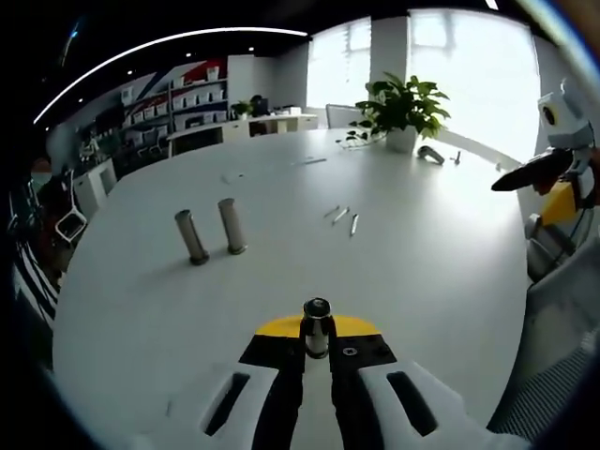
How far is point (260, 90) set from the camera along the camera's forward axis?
4.26 metres

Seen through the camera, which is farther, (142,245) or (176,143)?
(176,143)

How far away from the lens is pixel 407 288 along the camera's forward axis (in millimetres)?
189

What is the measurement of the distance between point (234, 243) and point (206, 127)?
9.829 ft

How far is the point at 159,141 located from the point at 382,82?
4.82 m

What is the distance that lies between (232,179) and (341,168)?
10.78 inches

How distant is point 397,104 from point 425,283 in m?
0.75

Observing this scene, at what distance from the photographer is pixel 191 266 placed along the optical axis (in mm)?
204

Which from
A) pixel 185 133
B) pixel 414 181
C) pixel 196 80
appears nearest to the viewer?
pixel 414 181

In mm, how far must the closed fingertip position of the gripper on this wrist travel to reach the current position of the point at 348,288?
81

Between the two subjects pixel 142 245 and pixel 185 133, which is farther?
pixel 185 133

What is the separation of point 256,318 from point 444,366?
0.571 feet

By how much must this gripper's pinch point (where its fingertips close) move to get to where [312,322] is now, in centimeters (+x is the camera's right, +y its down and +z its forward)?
(-0.4, -0.9, -1.7)

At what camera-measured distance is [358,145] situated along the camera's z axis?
2.486 ft

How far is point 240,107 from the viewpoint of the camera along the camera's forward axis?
254.8cm

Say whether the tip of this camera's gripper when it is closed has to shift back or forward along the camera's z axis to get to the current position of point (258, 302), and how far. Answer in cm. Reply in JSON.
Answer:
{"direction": "forward", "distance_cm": 5.8}

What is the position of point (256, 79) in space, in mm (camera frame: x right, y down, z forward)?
(-1540, -4022, 4032)

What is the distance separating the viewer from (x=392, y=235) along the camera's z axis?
26.3 centimetres

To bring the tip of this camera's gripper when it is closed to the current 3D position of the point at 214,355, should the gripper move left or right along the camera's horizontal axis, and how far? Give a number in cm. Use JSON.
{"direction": "left", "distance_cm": 8.5}

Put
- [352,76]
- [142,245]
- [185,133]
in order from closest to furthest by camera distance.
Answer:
[142,245]
[185,133]
[352,76]

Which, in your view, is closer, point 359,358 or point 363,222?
point 359,358

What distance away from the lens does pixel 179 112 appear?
10.756ft

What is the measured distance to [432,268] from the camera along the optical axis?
0.21 meters

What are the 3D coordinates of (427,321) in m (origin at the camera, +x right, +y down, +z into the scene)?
(0.108, 0.087, 0.154)

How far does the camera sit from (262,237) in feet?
0.83

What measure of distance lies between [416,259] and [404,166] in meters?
0.44

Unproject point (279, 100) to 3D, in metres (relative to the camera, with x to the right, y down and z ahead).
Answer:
(-0.926, -3.492, 4.517)
